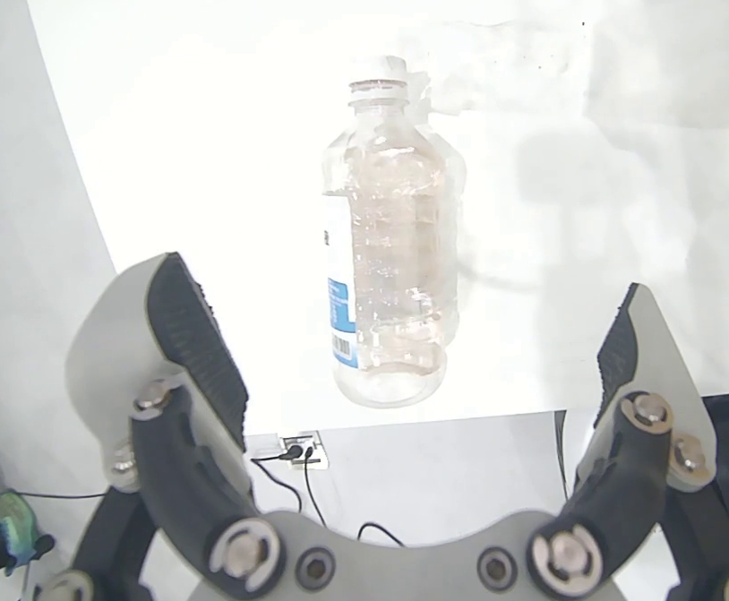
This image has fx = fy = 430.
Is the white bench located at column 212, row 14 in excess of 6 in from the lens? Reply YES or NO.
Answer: YES.
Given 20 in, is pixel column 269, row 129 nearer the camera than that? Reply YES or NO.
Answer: YES.
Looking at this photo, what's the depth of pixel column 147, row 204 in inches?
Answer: ~12.4 in.
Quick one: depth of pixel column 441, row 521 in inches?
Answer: ~42.3 in.
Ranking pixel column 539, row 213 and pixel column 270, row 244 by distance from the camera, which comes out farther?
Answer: Pixel column 270, row 244.
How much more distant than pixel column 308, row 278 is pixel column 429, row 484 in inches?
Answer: ~29.5 in.
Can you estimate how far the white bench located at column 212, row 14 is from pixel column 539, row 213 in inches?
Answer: ~9.2 in.
